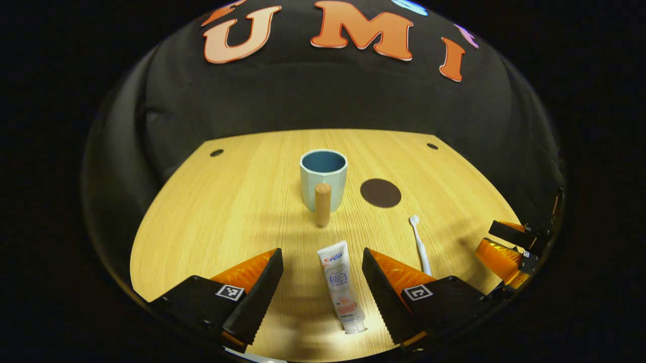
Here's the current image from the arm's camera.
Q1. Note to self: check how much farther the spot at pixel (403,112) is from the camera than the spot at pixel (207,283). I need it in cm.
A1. 49.3 cm

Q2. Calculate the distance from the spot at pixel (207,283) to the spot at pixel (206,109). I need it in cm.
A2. 67.5 cm

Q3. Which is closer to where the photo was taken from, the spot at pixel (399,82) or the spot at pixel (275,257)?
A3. the spot at pixel (275,257)

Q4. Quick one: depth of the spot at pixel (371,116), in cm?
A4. 58.3 cm

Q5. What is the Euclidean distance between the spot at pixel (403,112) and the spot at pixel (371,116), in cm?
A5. 14.4 cm

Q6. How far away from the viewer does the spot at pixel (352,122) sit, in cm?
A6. 60.0 cm

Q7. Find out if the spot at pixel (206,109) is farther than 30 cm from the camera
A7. yes

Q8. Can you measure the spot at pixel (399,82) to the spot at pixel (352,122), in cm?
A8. 28.4 cm

